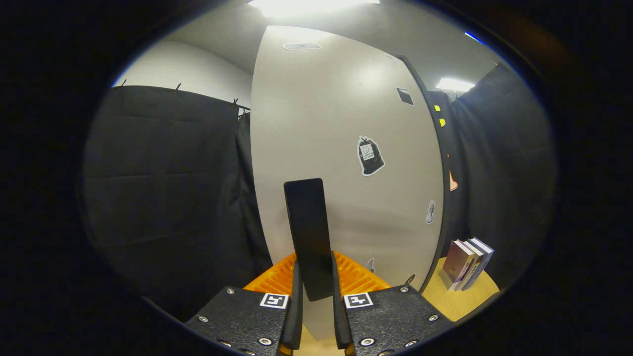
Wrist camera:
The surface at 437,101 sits 1.36 meters from the camera.
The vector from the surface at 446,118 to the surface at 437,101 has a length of 0.38 meters.
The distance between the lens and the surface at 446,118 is 1.24 meters.
